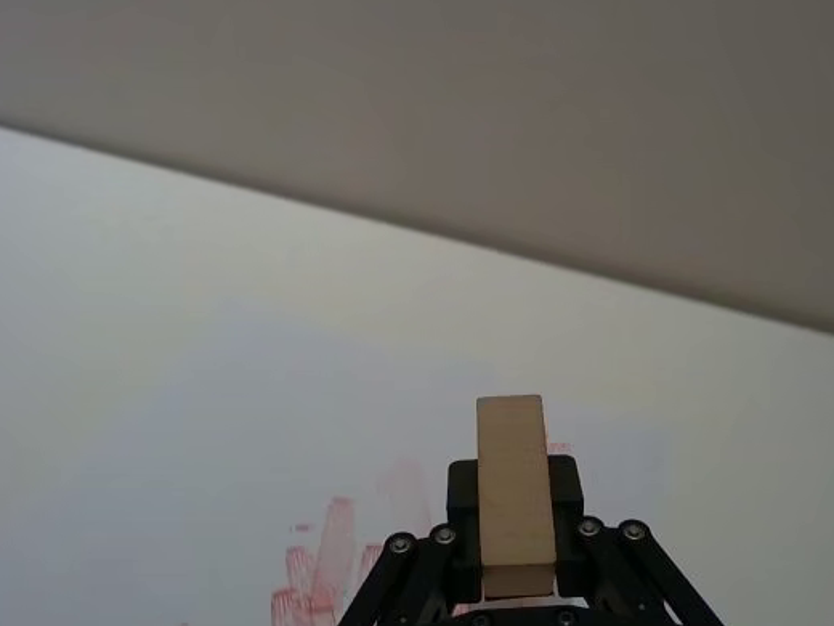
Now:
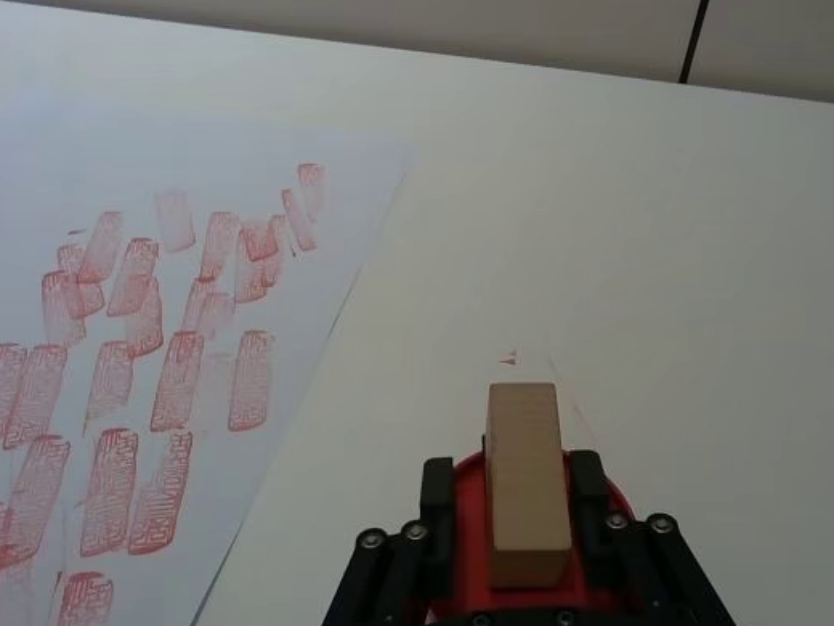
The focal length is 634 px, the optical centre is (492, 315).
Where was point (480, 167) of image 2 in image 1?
[737, 475]
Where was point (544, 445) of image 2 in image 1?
moved
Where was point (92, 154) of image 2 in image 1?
[311, 407]
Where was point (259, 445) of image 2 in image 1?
out of view
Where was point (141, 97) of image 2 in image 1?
[360, 331]
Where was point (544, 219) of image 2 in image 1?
[824, 565]
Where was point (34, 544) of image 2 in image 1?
out of view
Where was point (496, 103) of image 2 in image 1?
[741, 381]
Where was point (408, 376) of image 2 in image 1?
out of view
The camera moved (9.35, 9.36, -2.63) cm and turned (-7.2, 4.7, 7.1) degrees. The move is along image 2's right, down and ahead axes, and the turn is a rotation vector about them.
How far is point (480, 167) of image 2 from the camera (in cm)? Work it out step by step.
In image 1: (737, 475)
Lens distortion: small
Corrected for the turn = (737, 475) rotated by (7.2, -4.7, -7.1) degrees = (687, 363)
Shift in x = 687 − 480 = 207 px
Pixels from centre = 687 − 492 = 195 px
Depth = (focal length × move right − pixels from centre × move ahead) ÷ shift = (634 × 9.35 − 195 × (-2.63)) ÷ 207 = (5927.9 − (-512.85)) ÷ 207 = 6440.75 ÷ 207 = 31.1 cm
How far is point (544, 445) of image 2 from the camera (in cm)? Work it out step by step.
In image 1: it moved, so can't triangulate
Depth ≈ 16.6 cm
